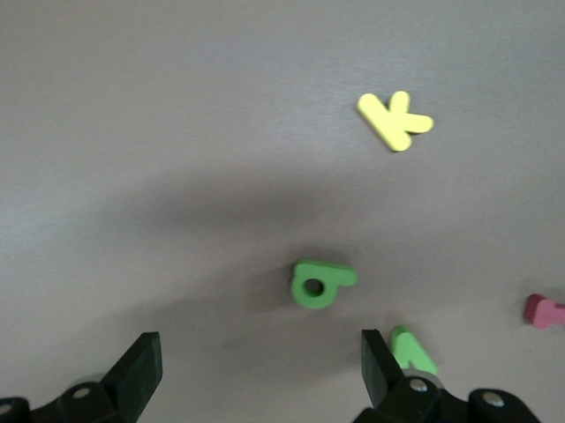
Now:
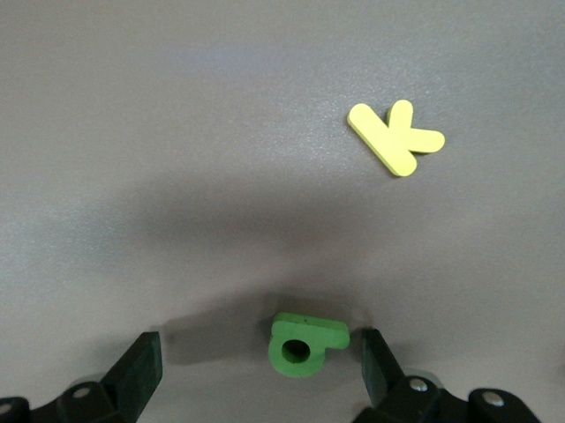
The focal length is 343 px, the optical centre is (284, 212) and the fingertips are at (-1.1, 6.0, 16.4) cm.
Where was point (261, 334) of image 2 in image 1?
[285, 275]
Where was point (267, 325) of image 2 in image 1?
[289, 268]
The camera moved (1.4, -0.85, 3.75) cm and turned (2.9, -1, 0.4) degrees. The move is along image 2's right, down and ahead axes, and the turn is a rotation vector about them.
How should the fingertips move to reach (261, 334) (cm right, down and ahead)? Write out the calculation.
Same point in image 1: (285, 275)
Lens distortion: small
Corrected for the turn = (285, 275) rotated by (-2.9, 1, -0.4) degrees = (292, 293)
Disparity in y = 293 − 334 = -41 px
Pixels from centre = 293 − 212 = 81 px
Depth = (focal length × move down − pixels from centre × move ahead) / disparity = (343 × (-0.85) − 81 × 3.75) / (-41) = (-291.55 − 303.75) / (-41) = -595.3 / (-41) = 14.5 cm
Right of the camera = (x − centre x) × depth / focal length = (261 − 284) × 14.5 / 343 = -1.0 cm
Down from the camera = (y − centre y) × depth / focal length = (334 − 212) × 14.5 / 343 = 5.2 cm
Offset = (right, down, depth) − fingertips = (-1.0, 5.2, 14.5) − (-1.1, 6.0, 16.4) = (0.1, -0.8, -1.9) cm
Would closing now pinch that exact spot? maybe
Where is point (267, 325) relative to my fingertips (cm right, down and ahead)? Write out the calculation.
Same point in image 1: (289, 268)
Lens distortion: small
Corrected for the turn = (289, 268) rotated by (-2.9, 1, -0.4) degrees = (296, 286)
Disparity in y = 286 − 325 = -39 px
Pixels from centre = 286 − 212 = 74 px
Depth = (focal length × move down − pixels from centre × move ahead) / disparity = (343 × (-0.85) − 74 × 3.75) / (-39) = (-291.55 − 277.5) / (-39) = -569.05 / (-39) = 14.6 cm
Right of the camera = (x − centre x) × depth / focal length = (267 − 284) × 14.6 / 343 = -0.7 cm
Down from the camera = (y − centre y) × depth / focal length = (325 − 212) × 14.6 / 343 = 4.8 cm
Offset = (right, down, depth) − fingertips = (-0.7, 4.8, 14.6) − (-1.1, 6.0, 16.4) = (0.4, -1.2, -1.8) cm
Would closing now pinch that exact spot? maybe
